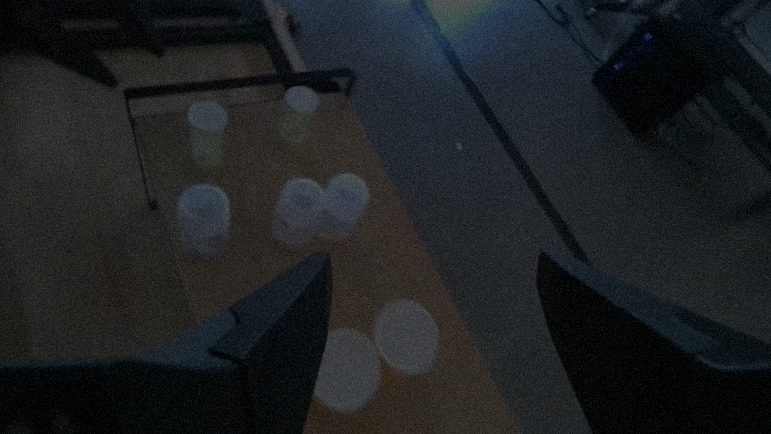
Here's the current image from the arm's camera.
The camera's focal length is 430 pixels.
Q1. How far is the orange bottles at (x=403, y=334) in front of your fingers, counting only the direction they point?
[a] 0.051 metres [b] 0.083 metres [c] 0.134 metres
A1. [c] 0.134 metres

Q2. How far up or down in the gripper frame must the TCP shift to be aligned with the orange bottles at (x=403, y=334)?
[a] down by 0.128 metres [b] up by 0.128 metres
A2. [a] down by 0.128 metres

